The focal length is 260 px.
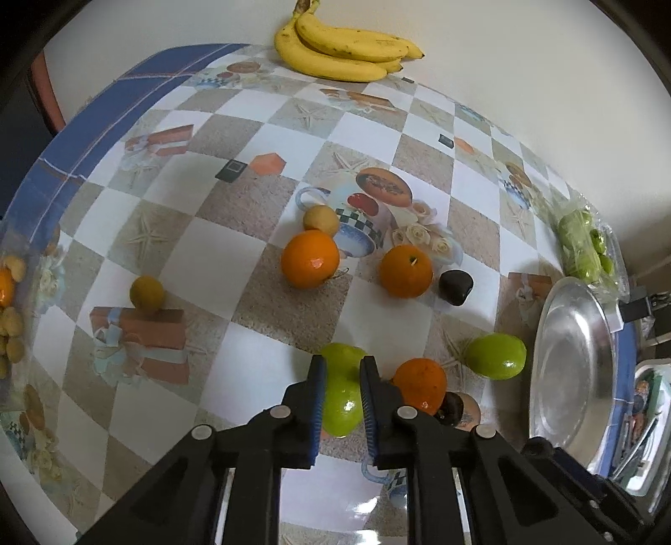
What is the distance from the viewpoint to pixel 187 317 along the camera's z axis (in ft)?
0.50

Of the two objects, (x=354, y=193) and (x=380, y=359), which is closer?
(x=380, y=359)

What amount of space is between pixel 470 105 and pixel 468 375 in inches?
16.87

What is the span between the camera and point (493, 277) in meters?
0.21

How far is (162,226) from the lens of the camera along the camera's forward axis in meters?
0.17

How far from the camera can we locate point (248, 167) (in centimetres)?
19.3

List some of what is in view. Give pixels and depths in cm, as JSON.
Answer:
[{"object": "green fruit", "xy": [342, 403], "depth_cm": 12.4}, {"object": "dark plum", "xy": [452, 408], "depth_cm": 15.0}, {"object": "bench", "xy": [269, 319], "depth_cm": 16.4}, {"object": "small tan fruit", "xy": [321, 219], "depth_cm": 16.8}]

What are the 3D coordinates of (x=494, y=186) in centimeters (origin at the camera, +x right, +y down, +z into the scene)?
(18.8, -13.2, 25.2)

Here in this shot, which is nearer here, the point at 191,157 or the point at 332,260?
the point at 332,260

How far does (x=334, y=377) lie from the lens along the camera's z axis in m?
0.13

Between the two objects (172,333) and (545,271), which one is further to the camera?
(545,271)

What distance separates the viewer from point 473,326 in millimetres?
193

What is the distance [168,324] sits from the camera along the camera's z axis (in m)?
0.15

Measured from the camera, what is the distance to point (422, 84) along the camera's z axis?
0.31 metres

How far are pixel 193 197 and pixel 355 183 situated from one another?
140mm

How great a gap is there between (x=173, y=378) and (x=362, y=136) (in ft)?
0.89

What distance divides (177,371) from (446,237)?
0.24m

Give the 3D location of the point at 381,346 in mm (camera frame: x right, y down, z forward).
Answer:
(28, 36, 174)
